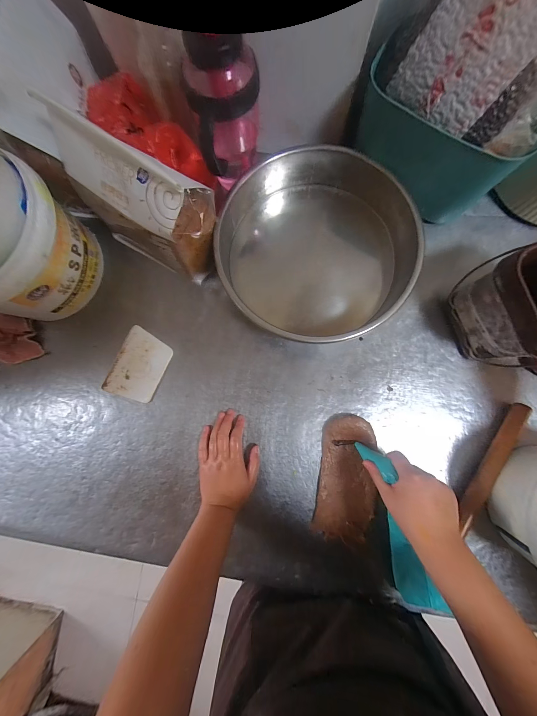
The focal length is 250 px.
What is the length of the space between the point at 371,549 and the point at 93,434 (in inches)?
21.19

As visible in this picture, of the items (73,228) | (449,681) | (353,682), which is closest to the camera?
(353,682)

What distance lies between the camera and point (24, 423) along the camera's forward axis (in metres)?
0.463

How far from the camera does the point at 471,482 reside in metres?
0.425

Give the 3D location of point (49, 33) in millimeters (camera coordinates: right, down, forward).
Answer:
(-295, -436, 338)

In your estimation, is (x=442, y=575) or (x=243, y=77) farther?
(x=243, y=77)

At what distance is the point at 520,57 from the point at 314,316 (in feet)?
1.248

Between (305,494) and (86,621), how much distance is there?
1481 mm

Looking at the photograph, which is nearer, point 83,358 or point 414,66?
point 414,66

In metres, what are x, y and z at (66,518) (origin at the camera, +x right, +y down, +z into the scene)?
(-0.358, 0.284, 0.446)

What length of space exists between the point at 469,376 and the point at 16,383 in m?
0.829

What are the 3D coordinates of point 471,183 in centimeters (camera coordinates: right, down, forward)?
(30.7, -26.3, 38.0)

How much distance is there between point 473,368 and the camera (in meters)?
0.443

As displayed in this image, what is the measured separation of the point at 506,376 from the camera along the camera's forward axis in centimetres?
43.8

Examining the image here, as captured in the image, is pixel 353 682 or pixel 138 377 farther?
pixel 138 377

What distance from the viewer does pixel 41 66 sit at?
13.38 inches

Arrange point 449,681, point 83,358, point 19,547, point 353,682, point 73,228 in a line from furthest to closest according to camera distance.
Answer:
point 19,547 → point 83,358 → point 73,228 → point 449,681 → point 353,682

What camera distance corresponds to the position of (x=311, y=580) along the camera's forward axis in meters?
0.430

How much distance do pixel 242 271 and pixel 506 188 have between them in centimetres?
49.5

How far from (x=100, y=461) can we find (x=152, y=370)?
18.7 cm

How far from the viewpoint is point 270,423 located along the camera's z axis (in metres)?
0.451

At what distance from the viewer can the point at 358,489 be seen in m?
0.428

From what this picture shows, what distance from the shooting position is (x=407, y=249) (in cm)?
42.5
